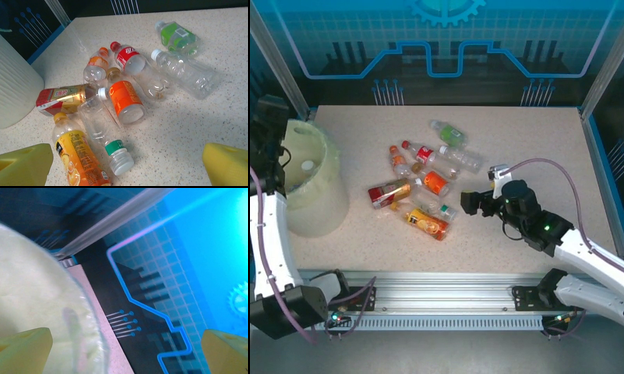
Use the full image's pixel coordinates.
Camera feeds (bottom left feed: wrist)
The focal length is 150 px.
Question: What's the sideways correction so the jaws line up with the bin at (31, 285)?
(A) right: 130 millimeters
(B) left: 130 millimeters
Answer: B

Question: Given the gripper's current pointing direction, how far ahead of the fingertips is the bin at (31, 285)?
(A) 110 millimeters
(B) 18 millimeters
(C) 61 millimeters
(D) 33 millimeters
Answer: A

